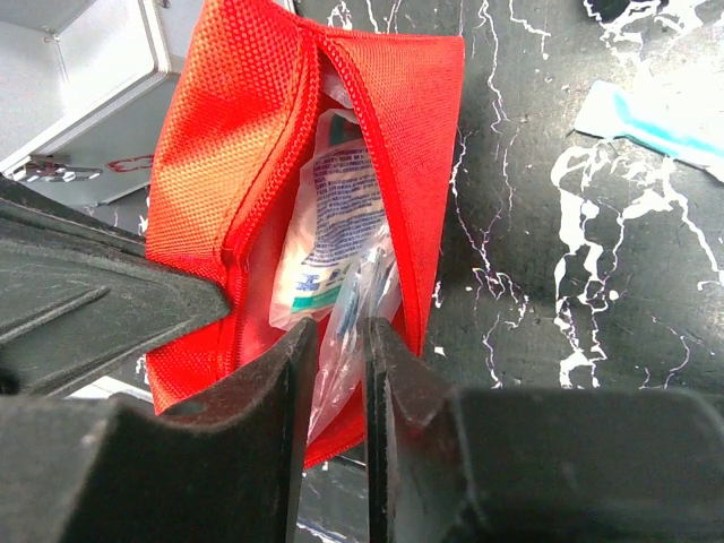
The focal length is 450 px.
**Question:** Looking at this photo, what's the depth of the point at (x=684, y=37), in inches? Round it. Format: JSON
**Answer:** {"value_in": 7}

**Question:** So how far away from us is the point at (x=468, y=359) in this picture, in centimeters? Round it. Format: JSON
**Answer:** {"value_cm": 26}

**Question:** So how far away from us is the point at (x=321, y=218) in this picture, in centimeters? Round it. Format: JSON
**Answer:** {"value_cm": 13}

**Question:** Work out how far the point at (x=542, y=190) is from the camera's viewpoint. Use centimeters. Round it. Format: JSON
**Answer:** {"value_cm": 22}

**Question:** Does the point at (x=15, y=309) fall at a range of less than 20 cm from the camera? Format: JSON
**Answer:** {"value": true}

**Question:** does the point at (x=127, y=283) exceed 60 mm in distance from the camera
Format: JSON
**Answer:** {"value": true}

